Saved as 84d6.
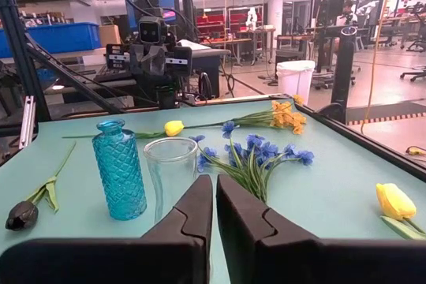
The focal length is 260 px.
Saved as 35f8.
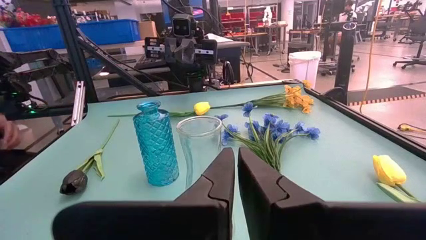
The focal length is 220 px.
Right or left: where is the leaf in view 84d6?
Right

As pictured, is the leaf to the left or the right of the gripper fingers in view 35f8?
Right

